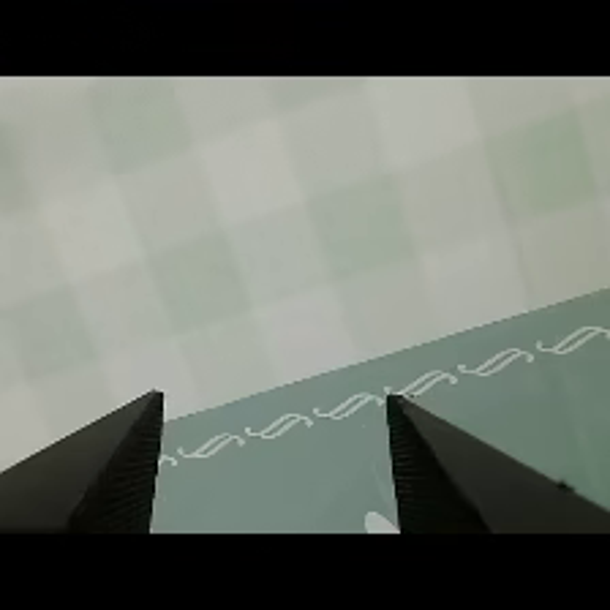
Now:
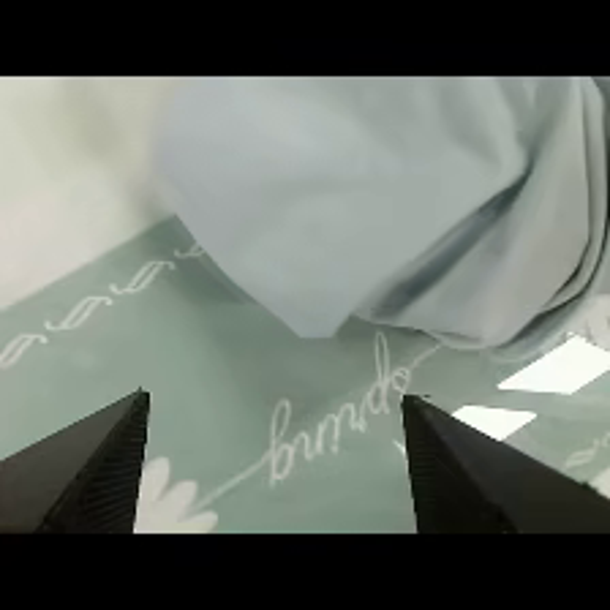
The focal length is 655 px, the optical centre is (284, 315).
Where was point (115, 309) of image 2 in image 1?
[535, 364]
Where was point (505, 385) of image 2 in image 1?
out of view
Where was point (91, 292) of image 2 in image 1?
[515, 342]
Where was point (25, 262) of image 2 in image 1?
[459, 300]
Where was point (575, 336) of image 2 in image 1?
out of view
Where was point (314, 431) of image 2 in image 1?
out of view
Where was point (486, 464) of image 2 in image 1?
on the gripper
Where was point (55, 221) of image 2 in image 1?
[500, 264]
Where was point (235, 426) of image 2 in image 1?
out of view
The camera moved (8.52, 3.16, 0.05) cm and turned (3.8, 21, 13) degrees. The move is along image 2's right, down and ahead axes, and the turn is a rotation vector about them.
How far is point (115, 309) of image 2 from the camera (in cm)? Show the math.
Same point in image 1: (535, 364)
Lens distortion: small
Without the rotation = (535, 364) rotated by (-3.8, -21, -13) degrees = (295, 375)
Disparity in x = 295 − 115 = 180 px
Pixels from centre = 295 − 284 = 11 px
Depth = (focal length × move right − pixels from centre × move ahead) ÷ disparity = (655 × 8.52 − 11 × 0.05) ÷ 180 = (5580.6 − 0.55) ÷ 180 = 5580.05 ÷ 180 = 31.0 cm
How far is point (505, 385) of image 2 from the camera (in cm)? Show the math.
Same point in image 1: out of view, so can't triangulate
Depth ≈ 38.0 cm
